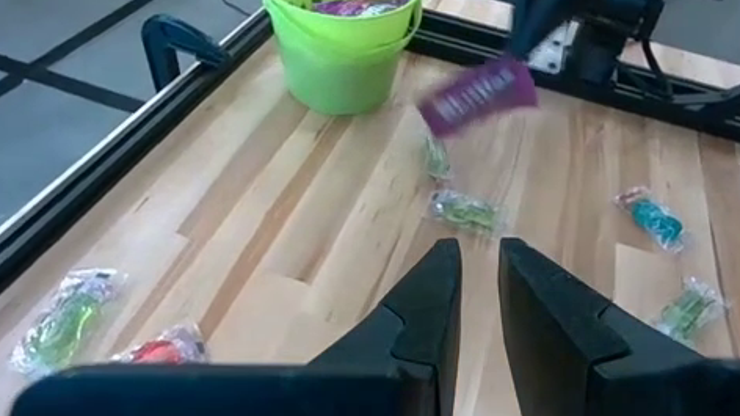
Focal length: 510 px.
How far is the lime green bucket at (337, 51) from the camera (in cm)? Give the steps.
Actual span ≈ 12.3 cm
Opposite edges: (275, 29), (414, 29)
Span in the image = 414 - 275 = 139 px
Depth = focal length × actual span / span in the image = 510 × 12.3 / 139 = 45.1 cm
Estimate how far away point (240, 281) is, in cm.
36.4
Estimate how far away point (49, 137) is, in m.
1.584
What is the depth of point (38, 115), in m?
1.647
